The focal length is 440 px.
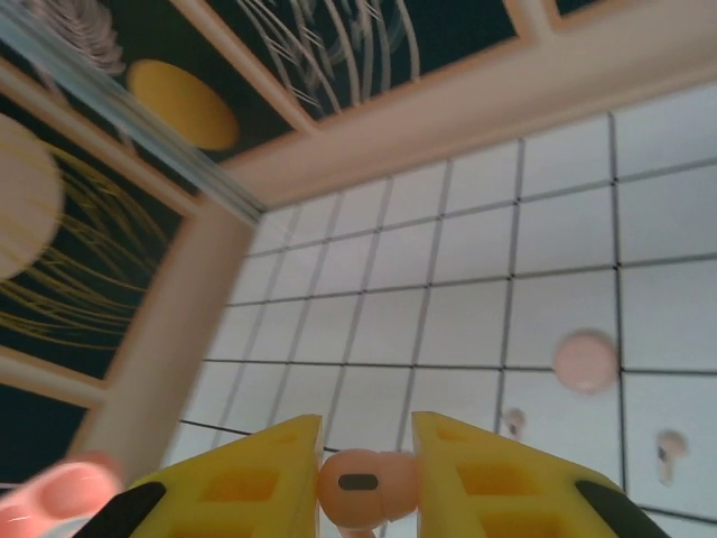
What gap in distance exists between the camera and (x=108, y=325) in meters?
0.688

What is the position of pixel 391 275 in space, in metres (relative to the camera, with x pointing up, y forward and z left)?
(-0.002, 0.574, -0.043)

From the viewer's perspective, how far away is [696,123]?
1.399 ft

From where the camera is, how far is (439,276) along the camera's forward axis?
52.6cm

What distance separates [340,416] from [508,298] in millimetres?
231

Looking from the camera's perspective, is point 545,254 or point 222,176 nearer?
point 545,254

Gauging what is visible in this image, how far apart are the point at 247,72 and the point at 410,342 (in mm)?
434

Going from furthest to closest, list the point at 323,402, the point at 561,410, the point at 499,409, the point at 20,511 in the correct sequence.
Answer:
1. the point at 323,402
2. the point at 499,409
3. the point at 561,410
4. the point at 20,511

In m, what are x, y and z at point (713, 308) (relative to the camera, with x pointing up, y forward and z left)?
(-0.028, 0.344, -0.279)

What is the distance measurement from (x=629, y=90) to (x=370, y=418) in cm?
46.6

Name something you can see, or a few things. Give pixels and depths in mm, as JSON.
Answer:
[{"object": "pink earbud", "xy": [364, 484], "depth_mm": 83}]

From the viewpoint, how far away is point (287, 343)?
63.1cm

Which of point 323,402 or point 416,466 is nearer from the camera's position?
point 416,466

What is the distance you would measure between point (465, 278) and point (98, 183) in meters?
0.589

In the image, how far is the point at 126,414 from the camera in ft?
2.262

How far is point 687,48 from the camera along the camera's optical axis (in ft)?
1.453

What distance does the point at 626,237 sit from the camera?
41.3 cm

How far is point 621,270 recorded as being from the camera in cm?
40.2
